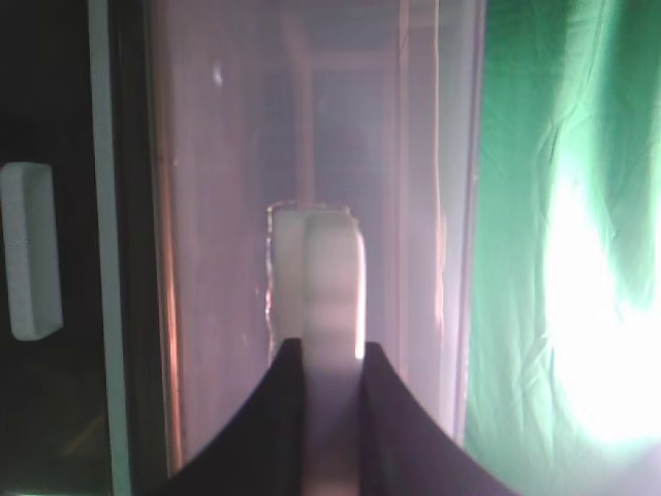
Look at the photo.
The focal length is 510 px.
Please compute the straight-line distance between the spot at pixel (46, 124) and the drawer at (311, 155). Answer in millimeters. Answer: Roughly 154 millimeters
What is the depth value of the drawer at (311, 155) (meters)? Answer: Roughly 0.306 meters
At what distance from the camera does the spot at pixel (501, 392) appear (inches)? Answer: Roughly 20.6 inches
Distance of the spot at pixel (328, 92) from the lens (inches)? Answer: Roughly 12.0 inches
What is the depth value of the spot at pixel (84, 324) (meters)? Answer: Roughly 0.300 meters
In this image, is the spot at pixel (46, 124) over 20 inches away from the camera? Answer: Nope
